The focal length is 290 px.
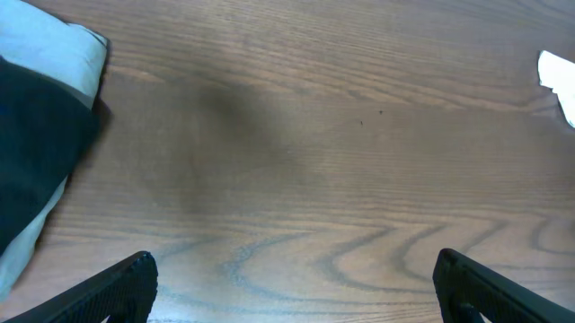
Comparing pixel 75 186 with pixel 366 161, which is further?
pixel 366 161

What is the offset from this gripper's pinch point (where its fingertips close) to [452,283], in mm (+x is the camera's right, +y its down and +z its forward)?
(49, 2, -10)

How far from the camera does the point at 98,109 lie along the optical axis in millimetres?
316

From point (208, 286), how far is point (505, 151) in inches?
18.99

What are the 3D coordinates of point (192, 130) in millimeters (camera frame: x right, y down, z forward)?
(-112, -37, 338)

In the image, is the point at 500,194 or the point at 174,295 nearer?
the point at 174,295

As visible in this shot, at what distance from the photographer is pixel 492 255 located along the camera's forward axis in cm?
40.4

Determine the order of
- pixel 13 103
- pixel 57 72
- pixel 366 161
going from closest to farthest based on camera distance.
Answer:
pixel 13 103, pixel 57 72, pixel 366 161

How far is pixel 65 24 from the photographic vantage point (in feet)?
0.935

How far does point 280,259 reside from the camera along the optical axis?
1.071 ft

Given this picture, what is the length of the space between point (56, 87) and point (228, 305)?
264mm

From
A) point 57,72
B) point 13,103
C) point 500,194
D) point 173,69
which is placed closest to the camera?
point 13,103

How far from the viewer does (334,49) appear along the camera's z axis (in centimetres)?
42.5

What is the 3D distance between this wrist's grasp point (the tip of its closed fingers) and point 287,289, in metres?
0.249

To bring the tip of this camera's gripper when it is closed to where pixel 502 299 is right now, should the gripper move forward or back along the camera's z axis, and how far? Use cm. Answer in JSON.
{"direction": "back", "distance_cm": 3.0}

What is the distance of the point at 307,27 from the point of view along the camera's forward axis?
1.387 ft

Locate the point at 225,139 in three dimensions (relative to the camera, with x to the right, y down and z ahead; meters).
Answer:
(-0.075, -0.027, 0.345)

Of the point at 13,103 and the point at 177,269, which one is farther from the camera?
the point at 177,269

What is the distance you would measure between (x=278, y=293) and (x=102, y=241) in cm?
18.6

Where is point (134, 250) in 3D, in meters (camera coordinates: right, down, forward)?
(-0.156, 0.089, 0.290)

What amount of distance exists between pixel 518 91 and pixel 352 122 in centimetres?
34.6

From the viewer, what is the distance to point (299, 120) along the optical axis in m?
0.378

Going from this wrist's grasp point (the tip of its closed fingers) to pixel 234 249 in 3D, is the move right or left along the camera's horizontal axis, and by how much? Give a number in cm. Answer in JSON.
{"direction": "left", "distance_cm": 5.9}

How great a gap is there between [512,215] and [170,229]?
476 mm

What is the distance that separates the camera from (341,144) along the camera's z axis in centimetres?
38.6

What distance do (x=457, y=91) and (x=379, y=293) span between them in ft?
1.119

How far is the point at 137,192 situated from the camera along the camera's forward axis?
305mm
